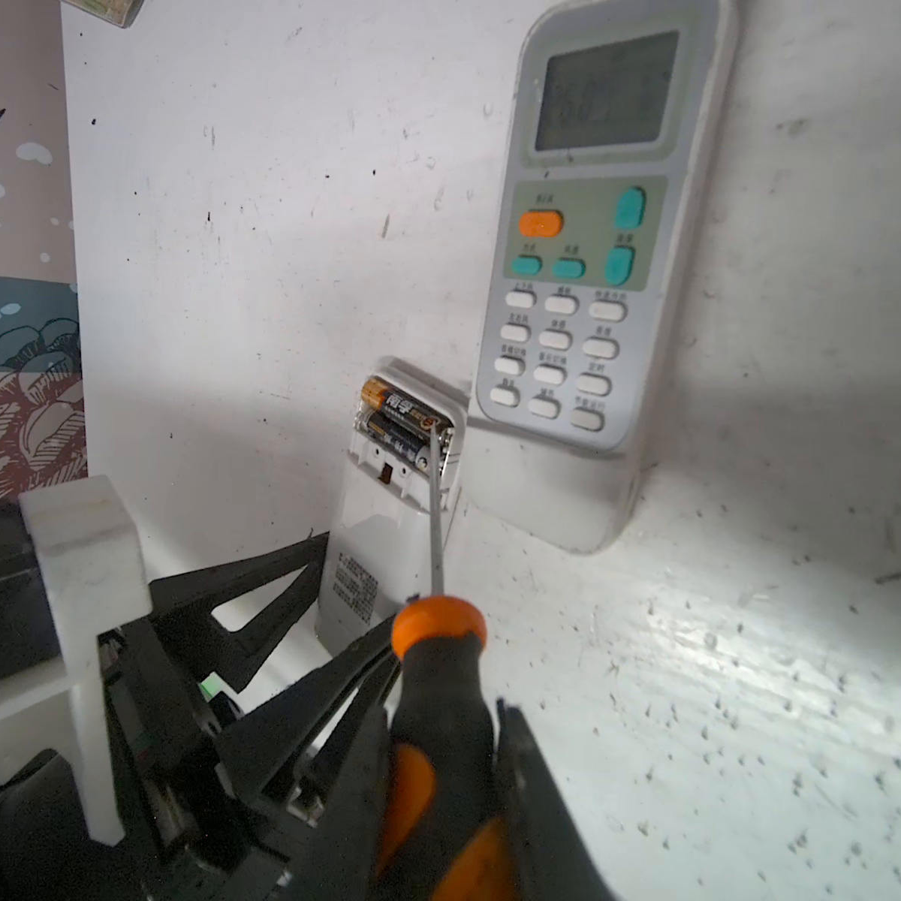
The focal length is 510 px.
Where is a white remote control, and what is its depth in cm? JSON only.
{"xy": [625, 64], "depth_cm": 12.3}
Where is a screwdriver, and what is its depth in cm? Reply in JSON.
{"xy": [445, 858], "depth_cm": 6.6}
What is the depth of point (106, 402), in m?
0.451
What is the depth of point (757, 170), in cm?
12.0
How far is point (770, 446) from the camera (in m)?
0.123
